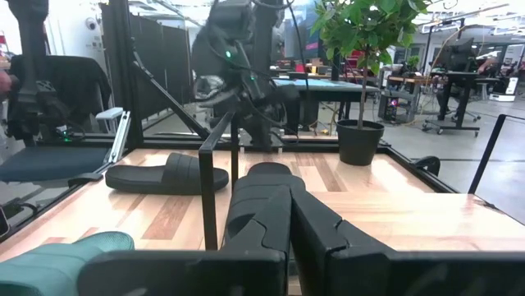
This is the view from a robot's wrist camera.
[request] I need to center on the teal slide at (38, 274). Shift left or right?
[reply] left
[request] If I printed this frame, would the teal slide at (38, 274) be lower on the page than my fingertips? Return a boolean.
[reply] true
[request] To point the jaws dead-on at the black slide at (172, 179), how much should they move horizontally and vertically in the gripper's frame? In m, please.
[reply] left by 0.181 m, down by 0.172 m
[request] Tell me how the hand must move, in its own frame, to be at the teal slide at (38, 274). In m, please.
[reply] left by 0.210 m, down by 0.130 m, forward by 0.085 m
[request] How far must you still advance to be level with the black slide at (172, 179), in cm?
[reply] 35.1 cm
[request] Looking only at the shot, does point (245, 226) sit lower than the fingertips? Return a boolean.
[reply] true
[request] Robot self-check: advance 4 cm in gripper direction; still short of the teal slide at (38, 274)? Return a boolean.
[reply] true
